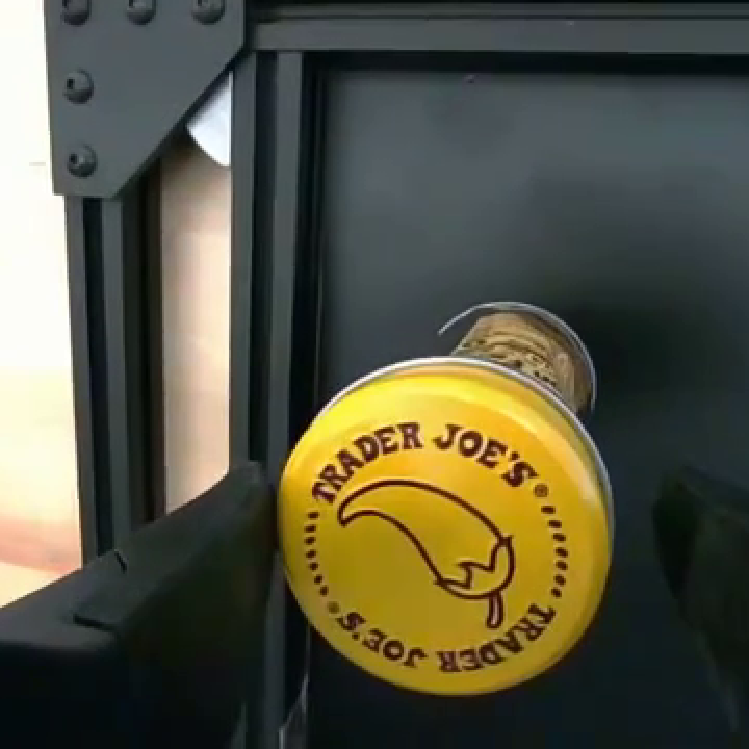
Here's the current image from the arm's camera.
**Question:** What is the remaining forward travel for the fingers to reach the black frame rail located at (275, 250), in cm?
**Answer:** Approx. 9.2 centimeters.

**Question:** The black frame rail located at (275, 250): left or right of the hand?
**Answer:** Left.

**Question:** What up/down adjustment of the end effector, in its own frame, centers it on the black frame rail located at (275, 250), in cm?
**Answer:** Up: 2.5 centimeters.

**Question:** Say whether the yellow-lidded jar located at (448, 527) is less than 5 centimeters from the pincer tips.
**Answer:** Yes.

